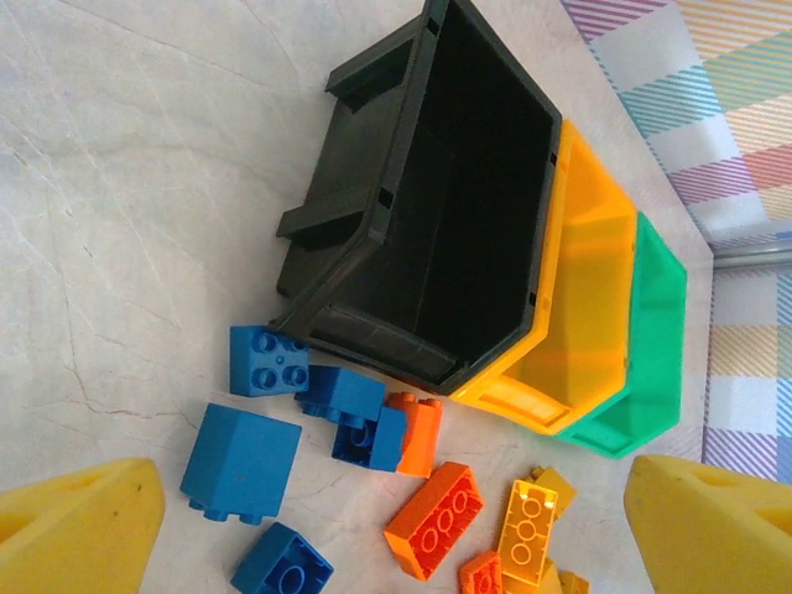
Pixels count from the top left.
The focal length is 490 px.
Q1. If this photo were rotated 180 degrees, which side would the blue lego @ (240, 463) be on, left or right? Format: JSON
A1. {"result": "right"}

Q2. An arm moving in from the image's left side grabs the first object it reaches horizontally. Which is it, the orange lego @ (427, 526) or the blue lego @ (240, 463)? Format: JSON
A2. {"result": "the blue lego"}

